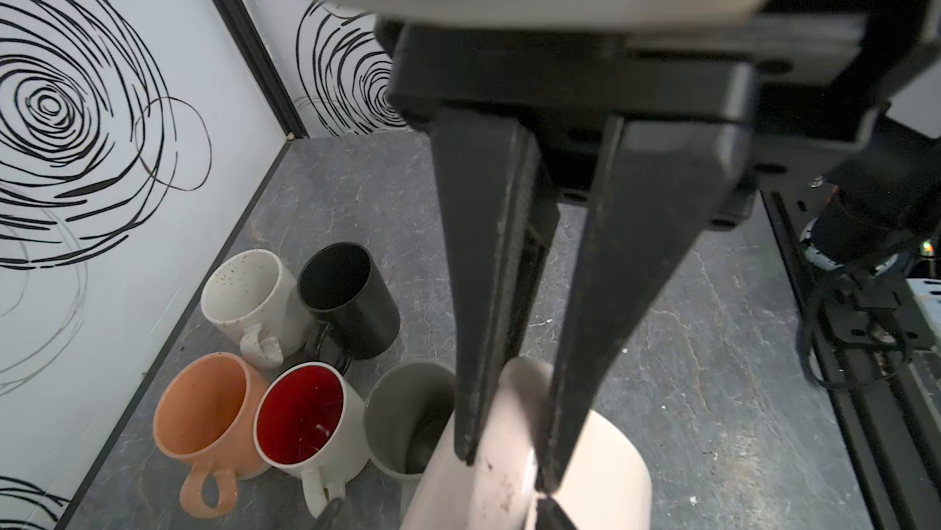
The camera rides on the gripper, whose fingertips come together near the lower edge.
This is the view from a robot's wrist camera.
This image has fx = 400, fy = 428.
Q: In this picture, the black mug at pixel <342, 287> is left of the gripper or right?
A: Left.
Q: sideways move needed to align with the orange mug at pixel <206, 409>? A rough figure will do.
A: Left: 23 centimeters.
Q: What is the depth gap between the gripper fingertips and the black mug at pixel <342, 287>, along the approach direction only? A rough figure will do.
A: About 33 centimeters.
